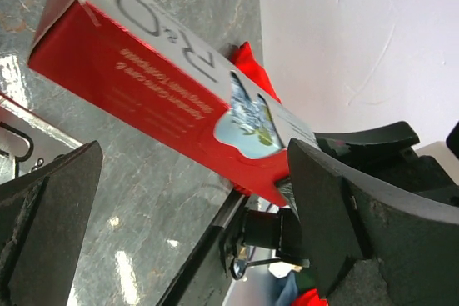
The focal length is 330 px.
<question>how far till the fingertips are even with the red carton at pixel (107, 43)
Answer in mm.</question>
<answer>13 mm</answer>
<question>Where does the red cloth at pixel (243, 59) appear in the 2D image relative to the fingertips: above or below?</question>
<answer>above</answer>
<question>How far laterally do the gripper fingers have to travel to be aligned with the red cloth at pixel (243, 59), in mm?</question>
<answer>right: 79 mm</answer>
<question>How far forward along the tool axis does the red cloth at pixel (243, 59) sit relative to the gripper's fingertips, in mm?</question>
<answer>324 mm</answer>
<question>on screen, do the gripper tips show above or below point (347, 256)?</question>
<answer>above</answer>
